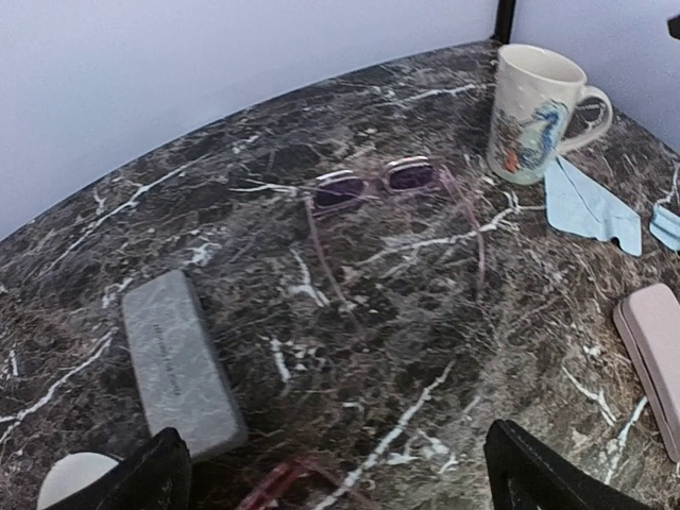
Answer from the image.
In the camera picture, the jaws need to travel toward the mug at (542, 85) by going up.
The distance between the camera and the mug at (542, 85) comes out to 26.8cm.
Centering the tool tip on the mug at (542, 85) calls for a sideways translation of 18.8cm to the right.
For the pink case at (645, 318) versus the grey case at (185, 390), the item nearer the tool tip is the grey case.
